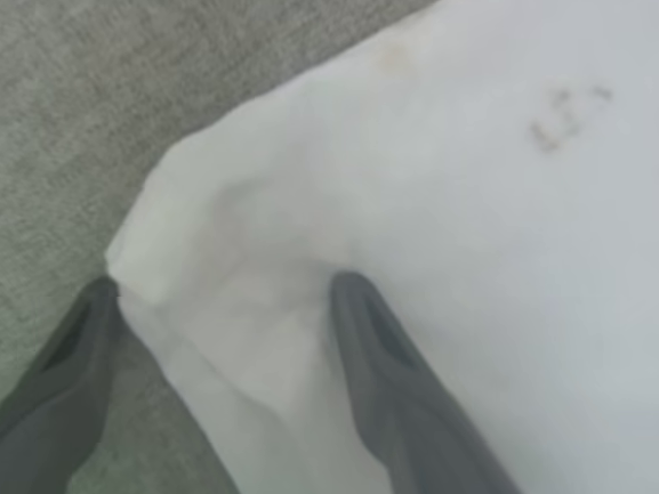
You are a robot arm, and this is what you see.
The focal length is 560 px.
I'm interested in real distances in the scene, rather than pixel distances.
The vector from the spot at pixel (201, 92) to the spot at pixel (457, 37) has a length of 1.7 inches.
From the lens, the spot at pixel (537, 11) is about 3.9 inches away.
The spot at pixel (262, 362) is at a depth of 3.7 inches.
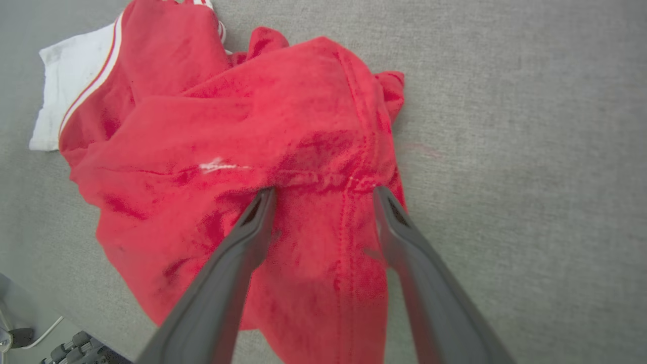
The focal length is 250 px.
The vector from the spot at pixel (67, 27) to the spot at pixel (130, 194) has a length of 13.1 inches.
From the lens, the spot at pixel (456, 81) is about 6.0 inches away.
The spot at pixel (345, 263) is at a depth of 4.3 inches.
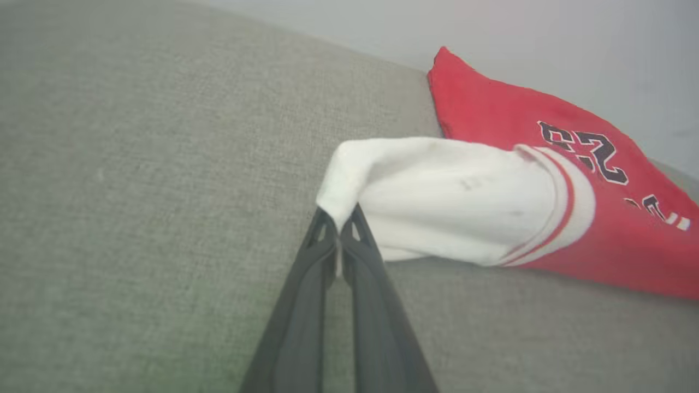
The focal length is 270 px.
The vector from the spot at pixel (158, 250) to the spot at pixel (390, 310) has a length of 4.1 inches.
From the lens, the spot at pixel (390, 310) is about 2.5 inches away.
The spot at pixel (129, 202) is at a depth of 4.8 inches.
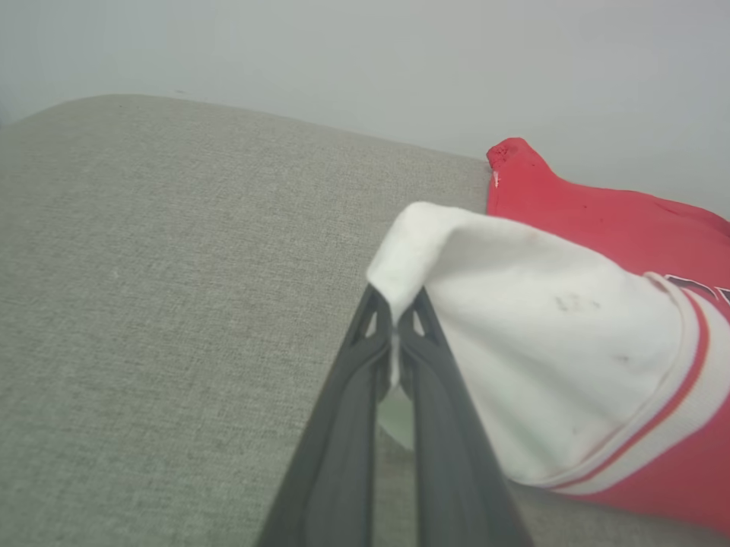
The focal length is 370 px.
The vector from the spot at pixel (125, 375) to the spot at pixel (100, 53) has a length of 22.7 inches.
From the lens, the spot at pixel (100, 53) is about 21.0 inches away.
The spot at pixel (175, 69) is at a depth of 21.0 inches.
